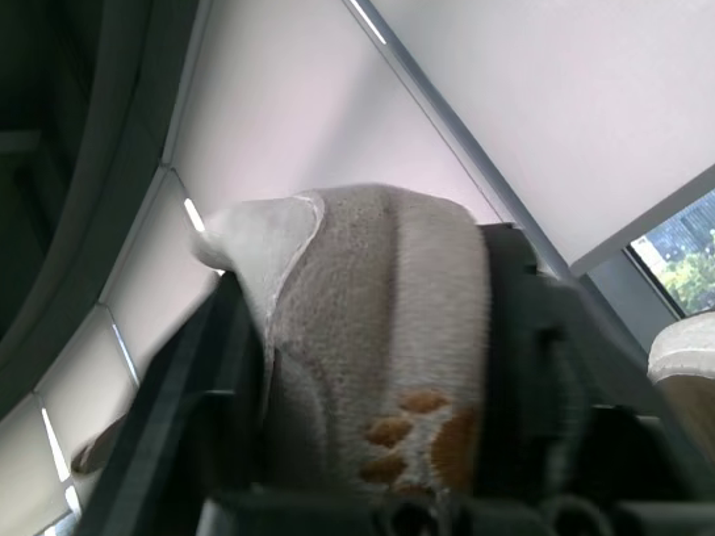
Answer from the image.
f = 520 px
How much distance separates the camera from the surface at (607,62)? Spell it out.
seventy-three centimetres

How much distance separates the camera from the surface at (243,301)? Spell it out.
seven centimetres

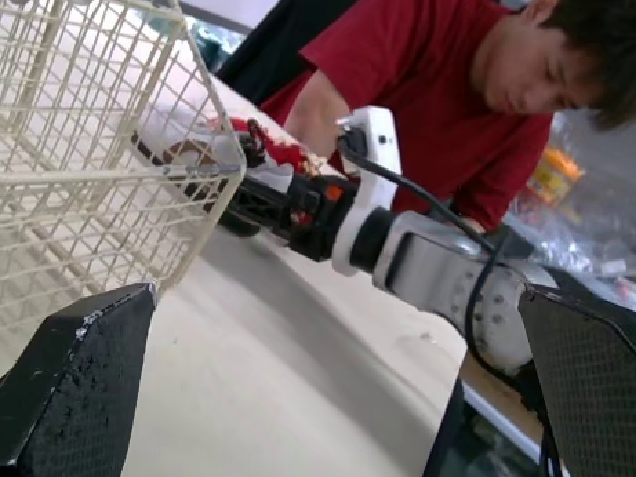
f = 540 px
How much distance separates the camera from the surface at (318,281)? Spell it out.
forty-three centimetres

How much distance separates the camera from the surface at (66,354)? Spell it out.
seven centimetres

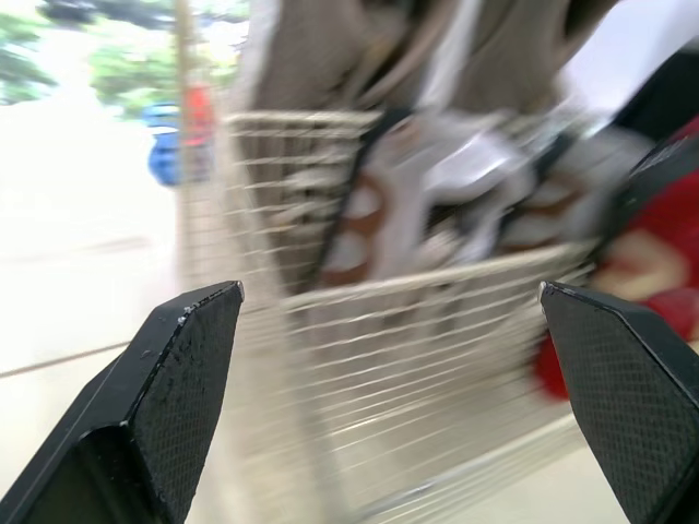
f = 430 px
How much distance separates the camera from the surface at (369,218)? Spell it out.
eighteen centimetres

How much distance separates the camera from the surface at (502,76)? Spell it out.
twenty-two centimetres

